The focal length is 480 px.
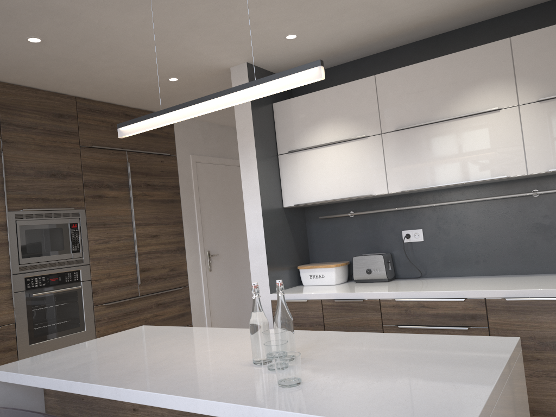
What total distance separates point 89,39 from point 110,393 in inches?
83.0

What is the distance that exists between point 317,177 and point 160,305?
74.6 inches

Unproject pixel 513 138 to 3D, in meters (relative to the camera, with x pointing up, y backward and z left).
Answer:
(0.40, -2.75, -1.35)

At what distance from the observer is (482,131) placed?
2841 millimetres

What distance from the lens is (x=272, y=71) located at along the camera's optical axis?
369 centimetres

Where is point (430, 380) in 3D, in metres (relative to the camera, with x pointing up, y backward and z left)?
(-0.45, -1.26, -0.40)

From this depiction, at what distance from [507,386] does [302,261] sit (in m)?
2.49

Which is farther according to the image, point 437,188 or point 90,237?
point 90,237

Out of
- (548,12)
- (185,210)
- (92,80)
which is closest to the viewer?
(548,12)

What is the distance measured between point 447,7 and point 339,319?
2010 millimetres

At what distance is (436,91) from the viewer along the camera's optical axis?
2.98m

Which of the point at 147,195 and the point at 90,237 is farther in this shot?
the point at 147,195

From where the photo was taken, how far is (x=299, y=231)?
3777 millimetres

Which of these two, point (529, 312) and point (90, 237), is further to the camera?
point (90, 237)

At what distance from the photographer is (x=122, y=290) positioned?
13.0 feet

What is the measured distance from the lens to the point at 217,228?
5.02m

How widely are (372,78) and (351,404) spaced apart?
2496mm

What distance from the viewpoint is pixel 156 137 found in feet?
14.6

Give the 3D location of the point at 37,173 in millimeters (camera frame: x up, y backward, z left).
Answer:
(251, -3453, 1727)

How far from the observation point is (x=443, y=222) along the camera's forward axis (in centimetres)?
328

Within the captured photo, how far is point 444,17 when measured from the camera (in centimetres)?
300

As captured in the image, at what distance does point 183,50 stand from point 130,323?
7.36ft

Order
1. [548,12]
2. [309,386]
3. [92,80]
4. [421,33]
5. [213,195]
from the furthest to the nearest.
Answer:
[213,195] → [92,80] → [421,33] → [548,12] → [309,386]
